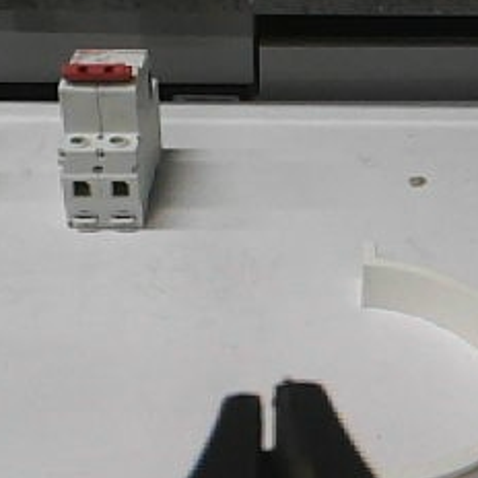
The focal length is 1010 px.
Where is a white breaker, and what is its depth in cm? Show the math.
Pixel: (110, 151)
Edges: (109, 50), (109, 227)
Apparent size = 227 - 50 = 177 px
Physical size ~ 8.1 cm
Distance = focal length * physical size / apparent size = 1010 * 8.1 / 177 = 46.2 cm
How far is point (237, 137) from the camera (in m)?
0.549
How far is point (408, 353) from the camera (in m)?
0.393
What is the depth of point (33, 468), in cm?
34.5
